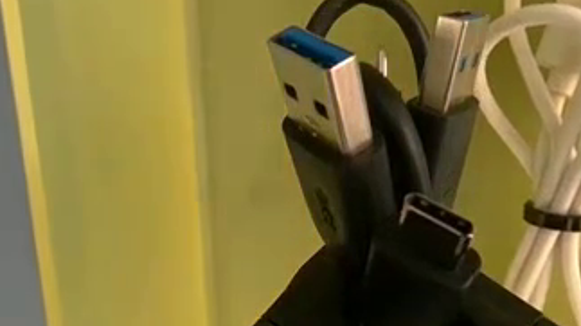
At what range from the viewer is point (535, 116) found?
0.416 feet

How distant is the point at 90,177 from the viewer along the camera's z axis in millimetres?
137

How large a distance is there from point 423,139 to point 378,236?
2.5 cm

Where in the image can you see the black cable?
(369,199)

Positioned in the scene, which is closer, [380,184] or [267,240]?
[380,184]

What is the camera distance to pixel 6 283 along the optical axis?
0.144 meters

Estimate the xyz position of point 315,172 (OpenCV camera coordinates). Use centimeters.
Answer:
(0.4, 0.1, 9.3)

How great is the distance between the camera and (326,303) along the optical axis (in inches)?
3.10

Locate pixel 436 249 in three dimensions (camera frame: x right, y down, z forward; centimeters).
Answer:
(2.0, 1.1, 7.7)

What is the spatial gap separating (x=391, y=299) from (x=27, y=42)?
0.325 feet

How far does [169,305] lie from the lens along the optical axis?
140mm

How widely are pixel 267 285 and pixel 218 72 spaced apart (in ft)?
0.164

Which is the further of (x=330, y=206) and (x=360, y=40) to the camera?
(x=360, y=40)

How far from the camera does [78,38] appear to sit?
131 mm

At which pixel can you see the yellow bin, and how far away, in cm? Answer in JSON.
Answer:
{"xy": [108, 126], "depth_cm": 13.4}

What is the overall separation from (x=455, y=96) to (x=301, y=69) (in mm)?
29

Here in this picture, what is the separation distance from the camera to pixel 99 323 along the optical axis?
0.143 meters

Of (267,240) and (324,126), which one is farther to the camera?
(267,240)

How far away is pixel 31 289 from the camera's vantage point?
0.472ft
